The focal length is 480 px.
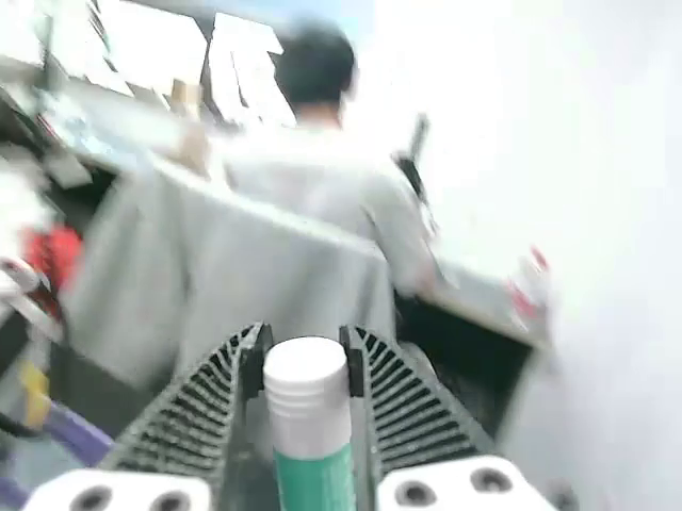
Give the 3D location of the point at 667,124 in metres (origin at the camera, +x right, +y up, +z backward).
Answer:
(1.008, 0.382, -1.467)

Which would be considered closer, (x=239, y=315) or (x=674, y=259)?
(x=239, y=315)

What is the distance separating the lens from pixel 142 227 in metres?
0.705

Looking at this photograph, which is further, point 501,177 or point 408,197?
point 501,177

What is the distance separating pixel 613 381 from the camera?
140.7 cm

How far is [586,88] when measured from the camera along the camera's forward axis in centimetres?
174.5

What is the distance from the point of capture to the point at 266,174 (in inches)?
34.39

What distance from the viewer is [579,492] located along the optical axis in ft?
4.713

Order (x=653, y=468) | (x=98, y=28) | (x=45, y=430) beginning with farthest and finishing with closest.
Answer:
(x=98, y=28)
(x=653, y=468)
(x=45, y=430)

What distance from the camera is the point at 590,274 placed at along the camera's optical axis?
5.234ft

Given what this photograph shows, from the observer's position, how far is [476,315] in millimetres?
1532

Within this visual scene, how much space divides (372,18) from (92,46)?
1.508 metres

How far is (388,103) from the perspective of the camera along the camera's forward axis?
2098 mm

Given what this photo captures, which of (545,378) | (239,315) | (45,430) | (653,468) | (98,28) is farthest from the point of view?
(98,28)

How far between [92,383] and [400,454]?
0.567m

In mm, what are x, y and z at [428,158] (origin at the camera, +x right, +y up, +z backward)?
(398, 388, -2043)

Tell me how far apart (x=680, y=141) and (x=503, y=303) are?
70.5cm

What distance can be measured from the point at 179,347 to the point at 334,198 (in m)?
0.353

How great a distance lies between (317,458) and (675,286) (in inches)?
58.02

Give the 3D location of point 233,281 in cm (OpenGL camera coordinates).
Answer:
(-14.4, -4.6, -69.2)

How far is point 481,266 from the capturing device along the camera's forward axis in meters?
1.974

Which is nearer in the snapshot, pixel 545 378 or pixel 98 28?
pixel 545 378

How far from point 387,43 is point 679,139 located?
1164mm
